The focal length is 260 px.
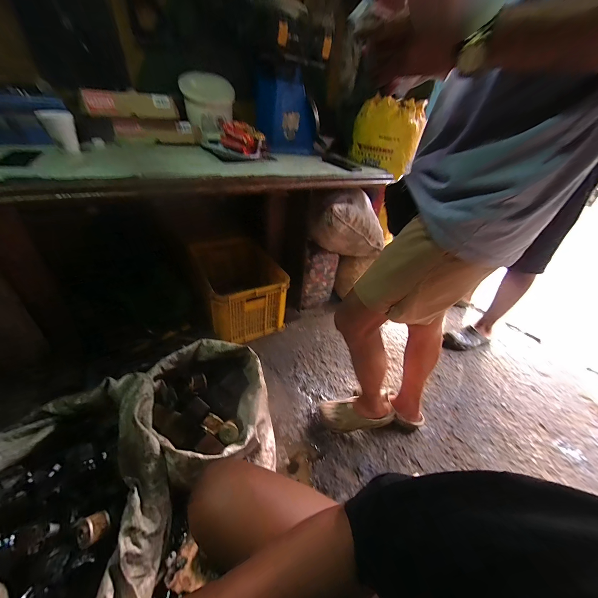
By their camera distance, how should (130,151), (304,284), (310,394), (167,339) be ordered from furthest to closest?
(304,284)
(167,339)
(310,394)
(130,151)

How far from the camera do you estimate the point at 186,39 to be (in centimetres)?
96.3

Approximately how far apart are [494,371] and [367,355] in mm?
964

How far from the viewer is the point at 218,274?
152.9 centimetres

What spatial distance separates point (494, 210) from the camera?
418 mm

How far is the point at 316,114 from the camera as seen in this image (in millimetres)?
1139

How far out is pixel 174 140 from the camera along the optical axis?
3.255 feet

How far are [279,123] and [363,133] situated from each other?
0.400 m

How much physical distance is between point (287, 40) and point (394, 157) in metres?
0.620

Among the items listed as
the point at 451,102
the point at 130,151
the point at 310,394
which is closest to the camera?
the point at 451,102

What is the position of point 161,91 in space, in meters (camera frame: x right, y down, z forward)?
(-0.543, -0.822, 1.047)

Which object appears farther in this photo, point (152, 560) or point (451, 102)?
point (152, 560)

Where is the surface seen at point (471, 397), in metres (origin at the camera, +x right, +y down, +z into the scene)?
(0.738, 0.421, 1.137)

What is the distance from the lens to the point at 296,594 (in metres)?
0.269

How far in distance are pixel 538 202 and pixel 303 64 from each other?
0.995 m

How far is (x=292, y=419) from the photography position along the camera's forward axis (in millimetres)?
1008

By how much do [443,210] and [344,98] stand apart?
134.9 centimetres

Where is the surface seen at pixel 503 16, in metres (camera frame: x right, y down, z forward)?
(0.288, -0.397, 0.373)

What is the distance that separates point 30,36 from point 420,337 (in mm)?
1531

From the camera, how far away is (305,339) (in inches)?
52.79

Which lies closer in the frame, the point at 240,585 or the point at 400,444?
the point at 240,585

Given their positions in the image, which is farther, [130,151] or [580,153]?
[130,151]

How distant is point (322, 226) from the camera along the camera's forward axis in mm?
1111
